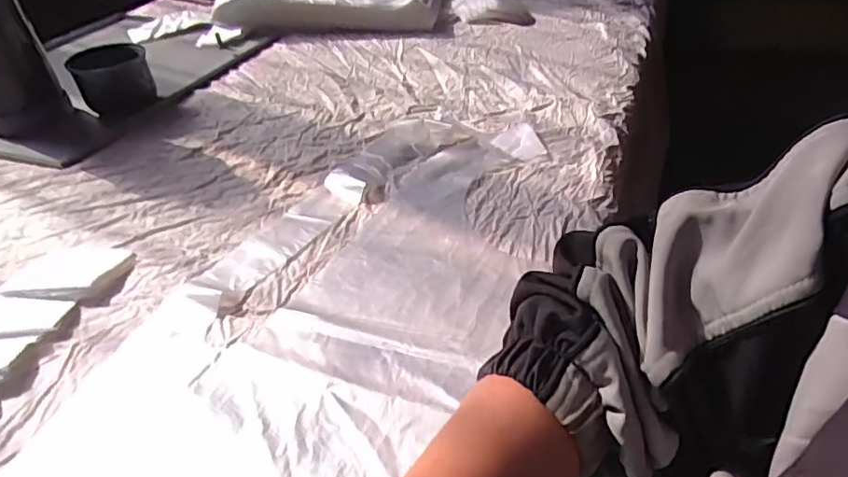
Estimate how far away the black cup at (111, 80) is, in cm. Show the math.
Endpoints: (70, 74), (146, 51)
Physical span ≈ 10.4 cm
Span in the image = √((146 − 70)² + (74 − 51)²) = 79 px
Focal length ≈ 600 px
Distance from the camera = focal length × physical span ÷ span in the image = 600 × 10.4 ÷ 79 = 79.0 cm
